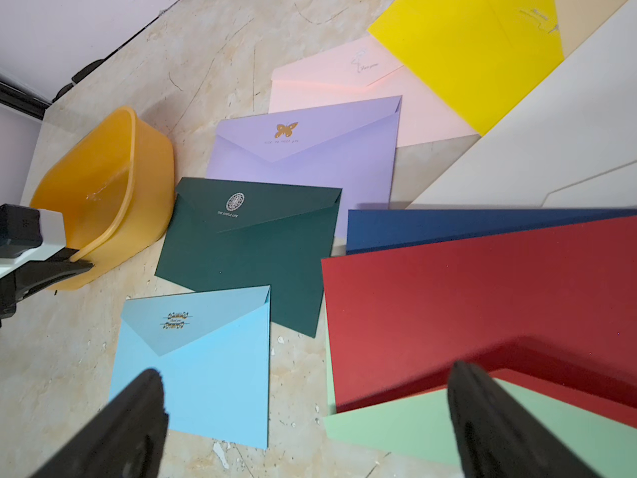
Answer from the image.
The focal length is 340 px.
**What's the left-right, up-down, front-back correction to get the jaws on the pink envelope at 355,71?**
Right: 4.1 cm, up: 4.2 cm and forward: 26.5 cm.

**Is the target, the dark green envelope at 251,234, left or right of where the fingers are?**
Left.

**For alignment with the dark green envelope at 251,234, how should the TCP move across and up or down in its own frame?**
Left: 5.7 cm and down: 9.1 cm.

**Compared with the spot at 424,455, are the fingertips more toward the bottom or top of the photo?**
Top.

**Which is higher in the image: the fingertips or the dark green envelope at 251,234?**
The dark green envelope at 251,234.

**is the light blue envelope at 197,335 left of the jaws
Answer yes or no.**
Yes.

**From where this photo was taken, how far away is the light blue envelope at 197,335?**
Approximately 32.4 cm.

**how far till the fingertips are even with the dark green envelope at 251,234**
Approximately 21.2 cm.

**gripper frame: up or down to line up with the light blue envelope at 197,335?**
Down.

